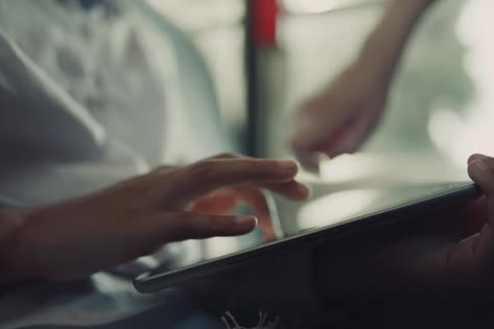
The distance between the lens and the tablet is 34.8 cm.
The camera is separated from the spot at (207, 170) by 45.0 cm.
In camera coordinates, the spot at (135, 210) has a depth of 44.3 cm.
